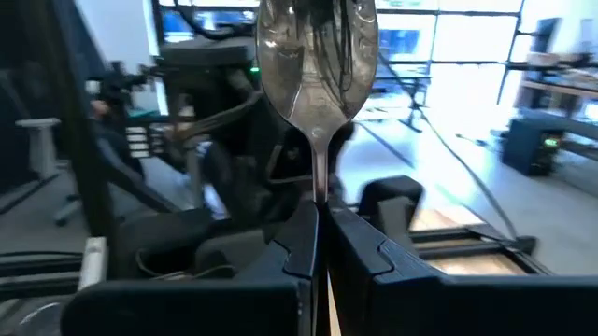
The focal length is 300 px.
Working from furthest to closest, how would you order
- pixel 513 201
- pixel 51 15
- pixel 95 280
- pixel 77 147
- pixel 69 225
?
pixel 513 201 > pixel 69 225 > pixel 95 280 > pixel 77 147 > pixel 51 15

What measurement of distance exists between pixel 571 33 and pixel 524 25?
64.7 centimetres

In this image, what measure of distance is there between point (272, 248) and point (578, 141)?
3887 millimetres

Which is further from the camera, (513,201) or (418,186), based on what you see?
(513,201)

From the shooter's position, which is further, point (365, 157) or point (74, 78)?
point (365, 157)

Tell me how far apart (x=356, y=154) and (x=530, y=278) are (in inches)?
142.78

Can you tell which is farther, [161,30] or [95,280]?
[161,30]

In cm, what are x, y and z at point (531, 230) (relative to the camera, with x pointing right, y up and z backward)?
(169.4, -46.3, -217.0)

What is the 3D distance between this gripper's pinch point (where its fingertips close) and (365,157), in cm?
351.0

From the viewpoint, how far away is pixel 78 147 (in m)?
0.411

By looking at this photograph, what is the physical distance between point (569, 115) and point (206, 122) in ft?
13.090

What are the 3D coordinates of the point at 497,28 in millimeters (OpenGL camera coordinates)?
(2683, 1841, -4011)

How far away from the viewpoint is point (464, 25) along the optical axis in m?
4.074

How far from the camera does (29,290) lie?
1.642 ft

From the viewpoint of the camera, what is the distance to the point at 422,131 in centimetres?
447.7

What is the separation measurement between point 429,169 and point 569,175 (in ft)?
4.218

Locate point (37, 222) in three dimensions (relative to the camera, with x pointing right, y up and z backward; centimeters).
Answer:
(-186.6, -40.8, -216.4)

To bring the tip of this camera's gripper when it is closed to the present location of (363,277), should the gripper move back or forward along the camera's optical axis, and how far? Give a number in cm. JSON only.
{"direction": "back", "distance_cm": 4.8}

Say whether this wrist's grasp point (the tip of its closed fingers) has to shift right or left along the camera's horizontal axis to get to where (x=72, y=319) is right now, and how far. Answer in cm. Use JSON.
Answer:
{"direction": "left", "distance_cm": 3.8}

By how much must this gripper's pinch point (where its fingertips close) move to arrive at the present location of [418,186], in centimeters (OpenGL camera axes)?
(7.2, 0.5, -9.8)

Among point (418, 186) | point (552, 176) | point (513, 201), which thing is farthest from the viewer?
point (552, 176)

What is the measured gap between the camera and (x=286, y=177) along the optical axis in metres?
0.182

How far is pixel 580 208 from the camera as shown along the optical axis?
2.446 metres

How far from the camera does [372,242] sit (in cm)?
7.3

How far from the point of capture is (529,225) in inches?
87.33

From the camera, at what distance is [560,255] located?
75.40 inches
